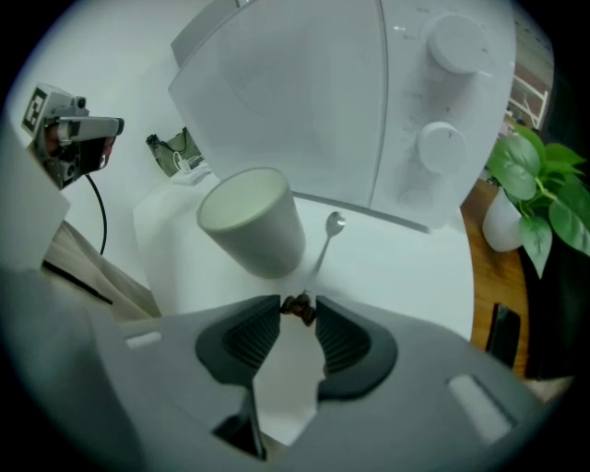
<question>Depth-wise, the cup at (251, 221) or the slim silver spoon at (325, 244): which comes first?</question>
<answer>cup</answer>
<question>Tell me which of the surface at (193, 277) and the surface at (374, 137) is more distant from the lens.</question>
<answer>surface at (193, 277)</answer>
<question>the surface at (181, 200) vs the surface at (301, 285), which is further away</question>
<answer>surface at (181, 200)</answer>
